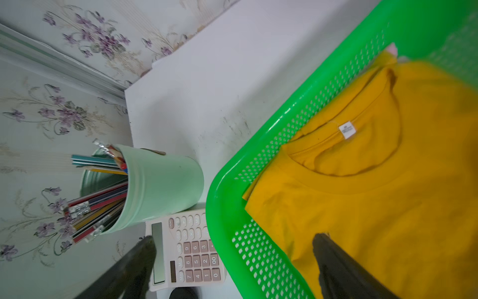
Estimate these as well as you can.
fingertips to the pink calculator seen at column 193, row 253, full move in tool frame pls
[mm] Left by 76 millimeters / down by 208 millimeters / forward by 126 millimeters.
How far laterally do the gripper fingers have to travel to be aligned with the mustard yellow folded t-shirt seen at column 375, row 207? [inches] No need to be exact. Right by 6 inches.
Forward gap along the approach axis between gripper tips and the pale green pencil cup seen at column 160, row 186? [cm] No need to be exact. About 13 centimeters.
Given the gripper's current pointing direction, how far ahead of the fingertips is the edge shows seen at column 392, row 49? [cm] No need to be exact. About 17 centimeters.
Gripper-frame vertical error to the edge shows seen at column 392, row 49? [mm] Up by 96 millimeters.
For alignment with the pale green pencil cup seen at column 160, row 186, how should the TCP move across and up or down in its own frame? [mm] Left by 109 millimeters / down by 67 millimeters.
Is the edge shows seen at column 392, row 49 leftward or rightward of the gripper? Right.
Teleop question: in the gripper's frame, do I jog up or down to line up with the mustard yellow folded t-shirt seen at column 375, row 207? Down.
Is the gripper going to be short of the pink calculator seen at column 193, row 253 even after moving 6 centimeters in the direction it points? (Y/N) Y.
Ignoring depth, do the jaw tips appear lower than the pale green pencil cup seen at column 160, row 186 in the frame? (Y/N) Y.
